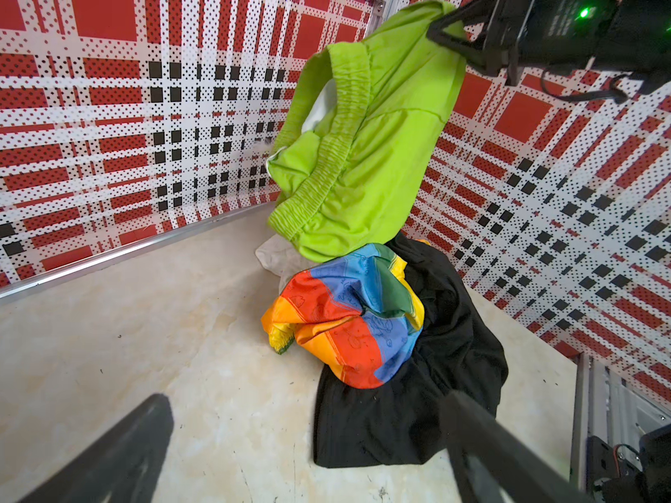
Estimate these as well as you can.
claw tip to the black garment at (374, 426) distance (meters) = 0.36
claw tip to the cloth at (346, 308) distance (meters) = 0.31
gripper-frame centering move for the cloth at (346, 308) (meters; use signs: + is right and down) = (0.06, 0.16)
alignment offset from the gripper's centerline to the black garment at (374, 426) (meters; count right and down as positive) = (0.10, 0.29)
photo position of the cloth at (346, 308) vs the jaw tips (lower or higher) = higher
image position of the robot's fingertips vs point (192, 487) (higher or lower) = higher
